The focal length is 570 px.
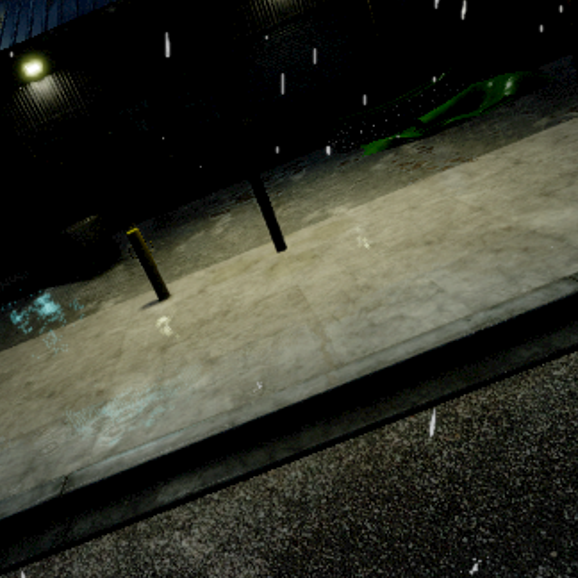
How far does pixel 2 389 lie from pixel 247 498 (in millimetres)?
5231

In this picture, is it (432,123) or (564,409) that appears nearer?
(564,409)

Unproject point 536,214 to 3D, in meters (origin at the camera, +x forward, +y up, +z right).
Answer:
(6.96, 0.84, 2.90)

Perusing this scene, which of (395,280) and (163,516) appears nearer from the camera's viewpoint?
(163,516)

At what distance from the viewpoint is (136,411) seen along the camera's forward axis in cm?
592

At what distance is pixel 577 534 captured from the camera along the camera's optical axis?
3210 mm

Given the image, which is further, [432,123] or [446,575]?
[432,123]

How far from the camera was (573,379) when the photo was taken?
4456mm

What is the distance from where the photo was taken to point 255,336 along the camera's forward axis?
21.7ft

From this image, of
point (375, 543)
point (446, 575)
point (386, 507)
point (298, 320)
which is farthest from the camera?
point (298, 320)

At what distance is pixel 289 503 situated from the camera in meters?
4.22

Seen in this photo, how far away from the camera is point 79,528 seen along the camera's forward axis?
4698mm

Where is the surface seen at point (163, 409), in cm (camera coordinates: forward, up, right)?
(575, -126, -130)

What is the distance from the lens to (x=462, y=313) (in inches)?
214

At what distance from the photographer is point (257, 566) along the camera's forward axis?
12.3 ft

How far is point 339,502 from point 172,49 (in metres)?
21.4

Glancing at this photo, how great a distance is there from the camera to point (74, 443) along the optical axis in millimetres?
5743

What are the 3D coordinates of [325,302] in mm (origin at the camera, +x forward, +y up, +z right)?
(6791, -185, 427)

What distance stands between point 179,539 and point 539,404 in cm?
295

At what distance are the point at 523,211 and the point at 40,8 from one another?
16680 millimetres

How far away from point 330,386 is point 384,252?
10.00 ft

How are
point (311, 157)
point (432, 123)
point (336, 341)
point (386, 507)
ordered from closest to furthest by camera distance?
1. point (386, 507)
2. point (336, 341)
3. point (432, 123)
4. point (311, 157)

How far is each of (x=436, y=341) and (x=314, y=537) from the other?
2095 mm
